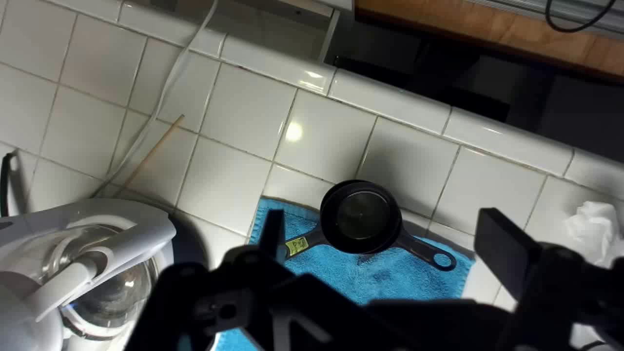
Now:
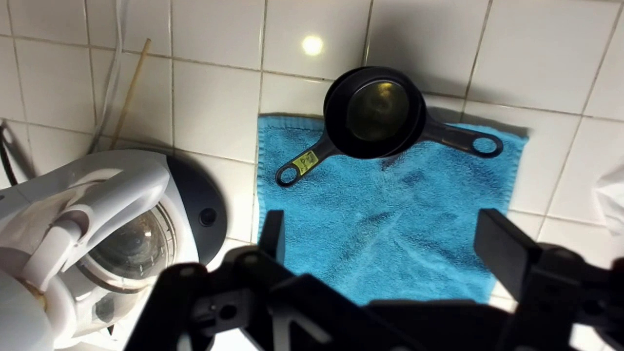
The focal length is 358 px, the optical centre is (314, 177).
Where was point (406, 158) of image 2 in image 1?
[379, 258]
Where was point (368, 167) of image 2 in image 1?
[345, 260]
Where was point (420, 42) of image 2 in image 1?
[403, 169]
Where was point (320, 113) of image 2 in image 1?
[315, 206]
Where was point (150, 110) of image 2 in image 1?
[164, 172]
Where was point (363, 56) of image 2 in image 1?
[358, 170]
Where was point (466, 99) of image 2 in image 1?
[432, 220]
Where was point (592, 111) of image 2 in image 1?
hidden
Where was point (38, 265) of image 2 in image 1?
[46, 296]
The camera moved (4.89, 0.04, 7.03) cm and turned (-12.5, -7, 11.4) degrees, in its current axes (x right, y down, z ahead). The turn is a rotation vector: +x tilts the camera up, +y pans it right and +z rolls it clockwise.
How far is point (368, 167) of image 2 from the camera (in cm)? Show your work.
In image 1: (345, 260)
Lens distortion: small
Without the rotation = (345, 260) rotated by (12.5, 7, -11.4) degrees = (396, 170)
Disparity in x = 396 - 368 = 28 px
Pixels from centre = 396 - 314 = 82 px
Depth = (focal length * move right - pixels from centre * move ahead) / disparity = (358 * 4.89 - 82 * 7.03) / 28 = (1750.62 - 576.46) / 28 = 1174.16 / 28 = 41.9 cm
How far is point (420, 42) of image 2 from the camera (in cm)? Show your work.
In image 1: (403, 169)
Lens distortion: small
Without the rotation = (403, 169) rotated by (12.5, 7, -11.4) degrees = (443, 64)
Disparity in x = 443 - 420 = 23 px
Pixels from centre = 443 - 314 = 129 px
Depth = (focal length * move right - pixels from centre * move ahead) / disparity = (358 * 4.89 - 129 * 7.03) / 23 = (1750.62 - 906.87) / 23 = 843.75 / 23 = 36.7 cm
